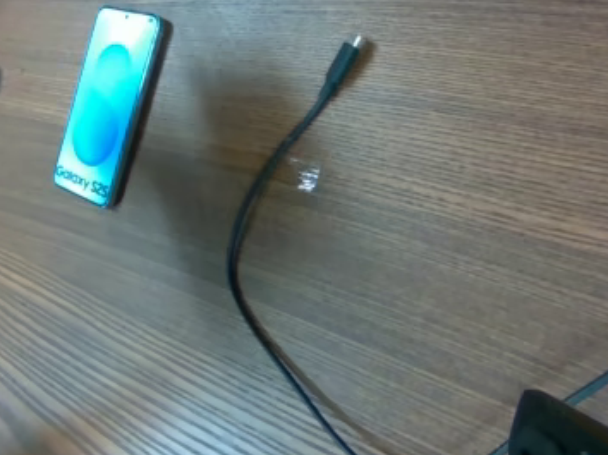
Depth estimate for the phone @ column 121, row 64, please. about 411 millimeters
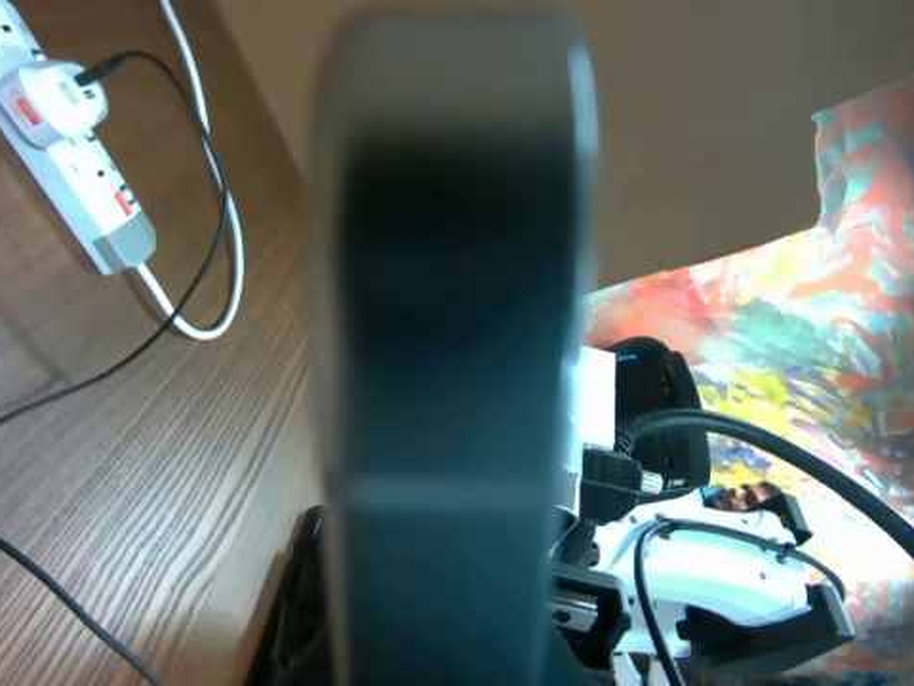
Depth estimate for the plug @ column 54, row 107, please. about 404 millimeters
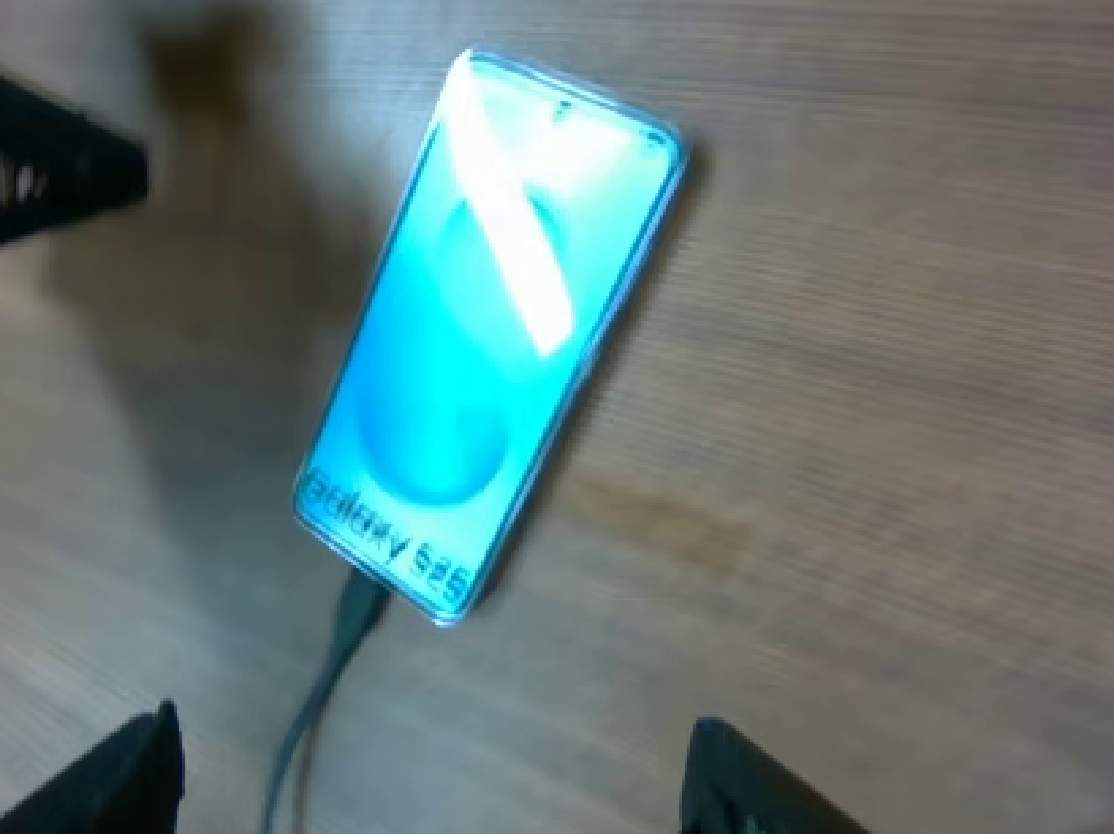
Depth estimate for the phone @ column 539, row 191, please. about 227 millimeters
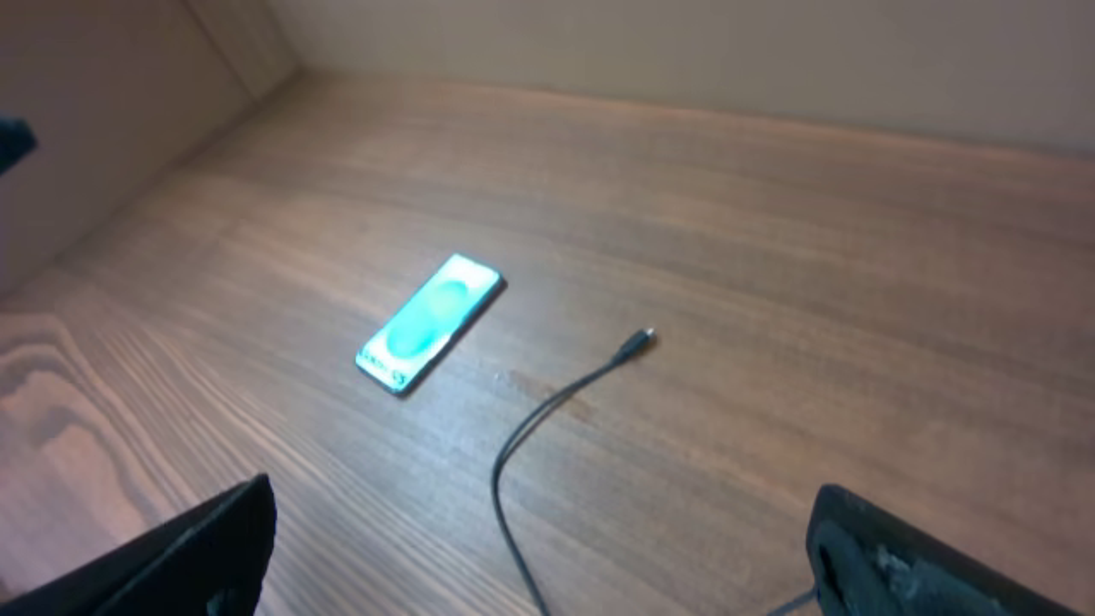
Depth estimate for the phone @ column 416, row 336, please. about 498 millimeters
